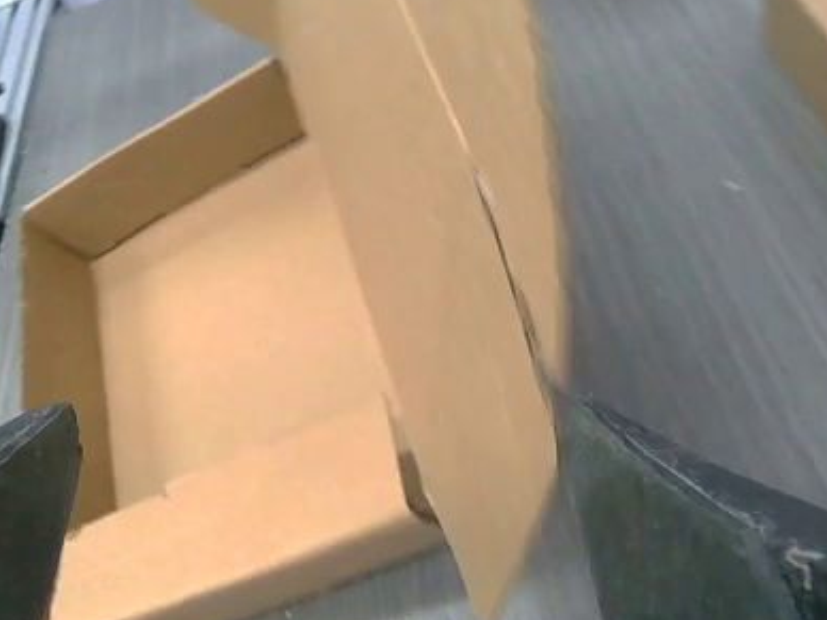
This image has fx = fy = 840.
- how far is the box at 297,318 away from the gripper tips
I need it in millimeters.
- Approximately 320 millimetres
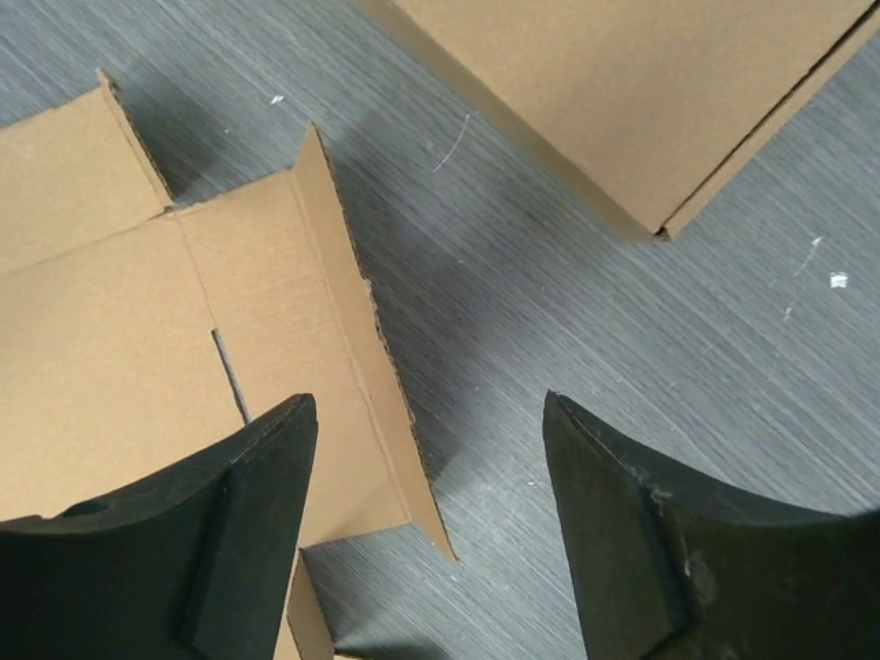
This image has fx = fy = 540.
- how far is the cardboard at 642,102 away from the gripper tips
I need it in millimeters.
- Approximately 119 millimetres
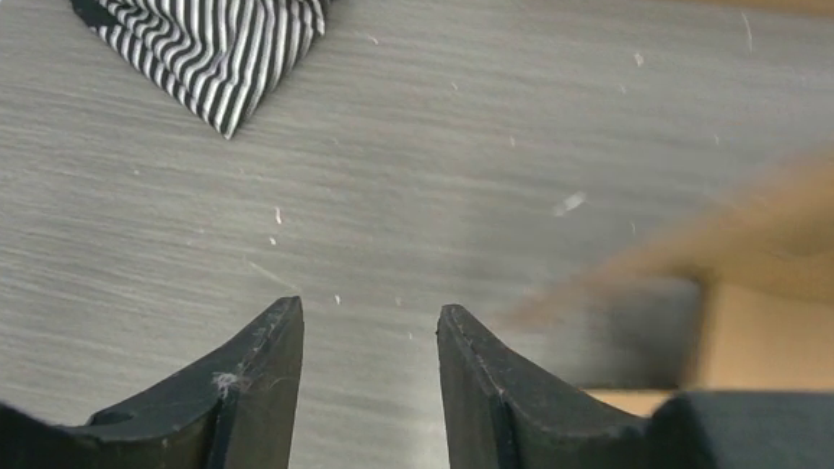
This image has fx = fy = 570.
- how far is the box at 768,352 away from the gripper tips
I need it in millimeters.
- Approximately 237 millimetres
